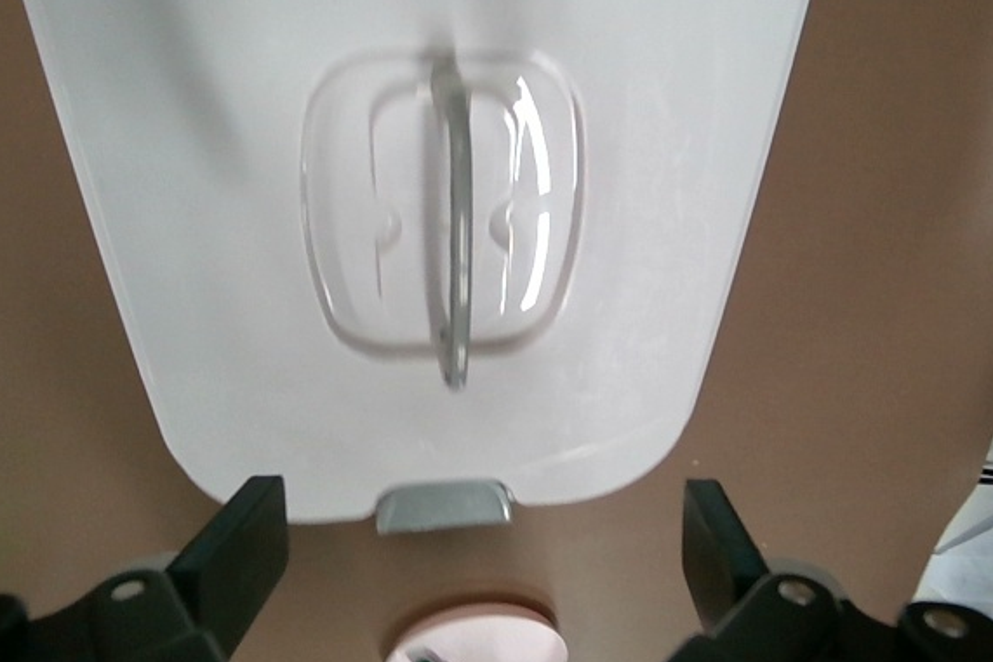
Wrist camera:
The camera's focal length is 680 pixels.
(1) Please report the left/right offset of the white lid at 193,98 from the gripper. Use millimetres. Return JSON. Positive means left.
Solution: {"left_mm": 91}
